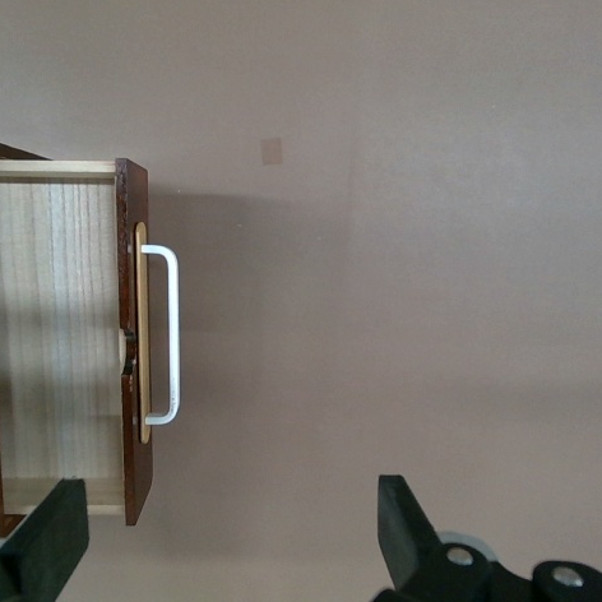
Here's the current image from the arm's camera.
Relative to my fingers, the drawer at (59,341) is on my left.
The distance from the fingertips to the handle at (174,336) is 33.3 centimetres.
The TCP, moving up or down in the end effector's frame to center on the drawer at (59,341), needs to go 3.2 centimetres down.
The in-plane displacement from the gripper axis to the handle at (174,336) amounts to 7.5 centimetres to the left and 3.4 centimetres down.
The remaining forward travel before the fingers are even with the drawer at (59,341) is 29.4 centimetres.
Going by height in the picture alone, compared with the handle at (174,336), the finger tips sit lower.
